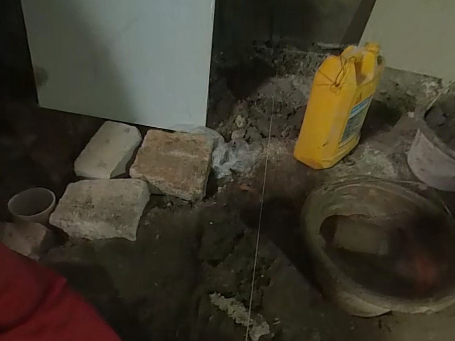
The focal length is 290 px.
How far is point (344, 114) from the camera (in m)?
0.682
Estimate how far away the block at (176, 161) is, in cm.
81.2
